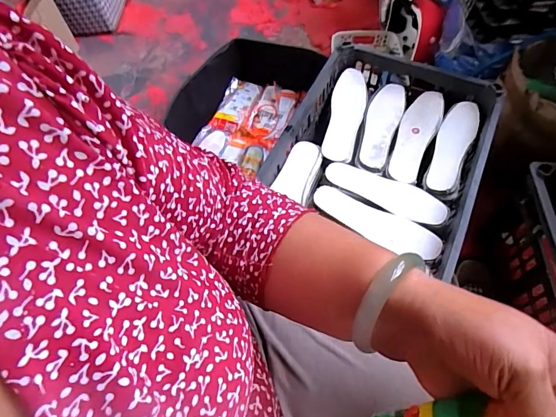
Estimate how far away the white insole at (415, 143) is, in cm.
77.0
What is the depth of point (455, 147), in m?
0.734
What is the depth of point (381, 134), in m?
0.778
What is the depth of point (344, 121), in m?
0.786
